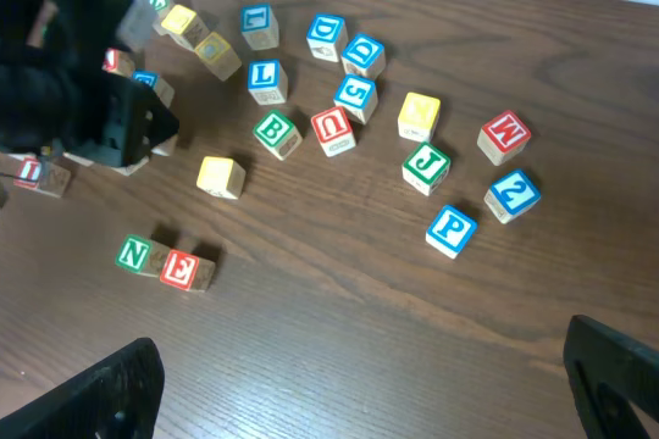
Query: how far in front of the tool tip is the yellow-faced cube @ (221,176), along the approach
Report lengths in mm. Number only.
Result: 271
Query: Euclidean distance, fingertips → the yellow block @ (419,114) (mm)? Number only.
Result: 286
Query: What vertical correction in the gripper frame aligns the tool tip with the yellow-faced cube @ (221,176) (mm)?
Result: down 44
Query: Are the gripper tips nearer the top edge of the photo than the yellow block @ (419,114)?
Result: no
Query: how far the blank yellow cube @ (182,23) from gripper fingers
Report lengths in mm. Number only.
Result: 437
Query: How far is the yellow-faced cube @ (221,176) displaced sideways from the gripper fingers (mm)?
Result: left 120
